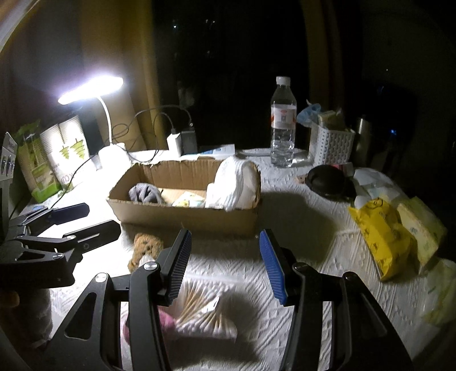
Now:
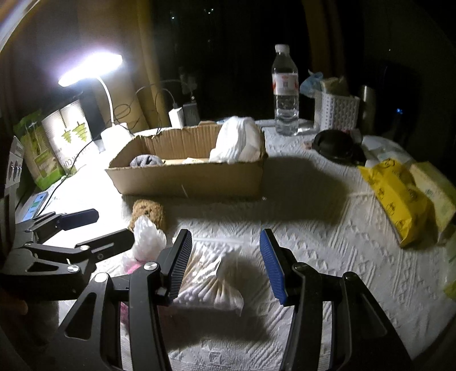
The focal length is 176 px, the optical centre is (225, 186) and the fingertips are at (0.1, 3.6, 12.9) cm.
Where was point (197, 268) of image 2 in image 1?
[197, 304]
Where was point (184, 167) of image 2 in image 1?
[183, 209]
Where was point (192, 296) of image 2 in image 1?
[194, 327]
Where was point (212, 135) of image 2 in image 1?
[210, 169]
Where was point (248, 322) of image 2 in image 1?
[240, 347]
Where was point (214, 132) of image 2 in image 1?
[212, 167]
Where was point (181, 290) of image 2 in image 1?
[185, 321]
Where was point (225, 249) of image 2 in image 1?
[222, 288]
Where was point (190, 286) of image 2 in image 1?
[192, 318]
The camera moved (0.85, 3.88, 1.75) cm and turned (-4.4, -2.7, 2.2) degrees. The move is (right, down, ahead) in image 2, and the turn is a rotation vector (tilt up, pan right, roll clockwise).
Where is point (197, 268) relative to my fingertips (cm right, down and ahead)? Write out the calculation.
In image 1: (197, 304)
Lens distortion: too large to triangulate
Depth by eye ≈ 14.7 cm
Right of the camera ≈ -2.6 cm
Down from the camera ≈ 7.5 cm
From the fingertips = (right, down, depth) − fingertips = (-2.6, 7.5, 14.7) − (0.1, 3.6, 12.9) = (-2.7, 3.9, 1.8) cm
If I closed now, would that point be between the fingertips? no
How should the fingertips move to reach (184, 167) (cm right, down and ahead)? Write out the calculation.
In image 1: (183, 209)
Lens distortion: small
Without the rotation = (183, 209) rotated by (4.4, 2.7, -2.2) degrees = (193, 197)
Parallax in y = 197 − 167 = 30 px
Pixels from centre = 197 − 186 = 11 px
Depth = (focal length × move down − pixels from centre × move ahead) ÷ parallax = (176 × 3.88 − 11 × 1.75) ÷ 30 = (682.88 − 19.25) ÷ 30 = 663.63 ÷ 30 = 22.1 cm
Right of the camera ≈ -5.3 cm
Down from the camera ≈ -2.4 cm
From the fingertips = (right, down, depth) − fingertips = (-5.3, -2.4, 22.1) − (0.1, 3.6, 12.9) = (-5.4, -6.0, 9.2) cm
If I closed now, would that point be between the fingertips? no
